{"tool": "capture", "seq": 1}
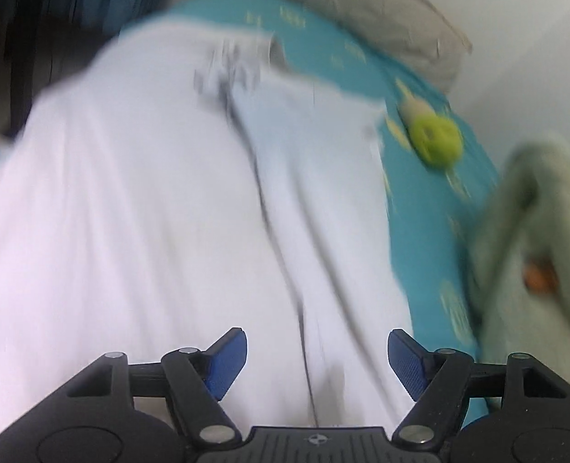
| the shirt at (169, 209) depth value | 238 mm |
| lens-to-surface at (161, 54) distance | 357 mm |
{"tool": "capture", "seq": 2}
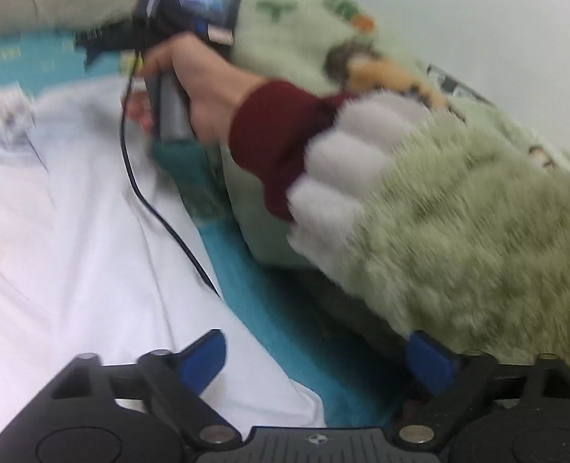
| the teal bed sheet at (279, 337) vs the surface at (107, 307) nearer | The surface at (107, 307) |
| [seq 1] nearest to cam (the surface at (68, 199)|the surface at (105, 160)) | The surface at (68, 199) |
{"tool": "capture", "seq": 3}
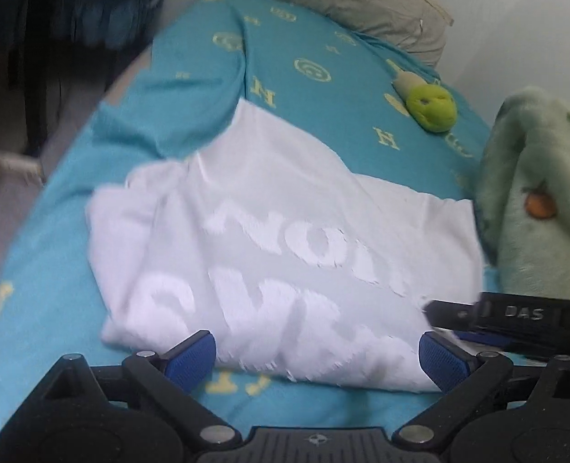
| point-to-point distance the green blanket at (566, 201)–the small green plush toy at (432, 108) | 414 mm |
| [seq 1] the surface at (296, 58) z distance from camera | 564 mm |
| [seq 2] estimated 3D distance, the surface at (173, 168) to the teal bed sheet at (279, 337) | 238 mm |
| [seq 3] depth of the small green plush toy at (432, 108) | 667 mm |
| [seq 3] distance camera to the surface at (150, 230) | 215 mm |
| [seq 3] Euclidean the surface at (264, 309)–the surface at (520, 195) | 422 mm |
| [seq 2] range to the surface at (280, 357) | 258 mm |
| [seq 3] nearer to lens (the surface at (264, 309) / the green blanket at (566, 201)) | The surface at (264, 309) |
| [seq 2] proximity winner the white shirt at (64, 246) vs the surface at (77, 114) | The white shirt at (64, 246) |
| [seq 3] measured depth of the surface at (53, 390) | 70 mm |
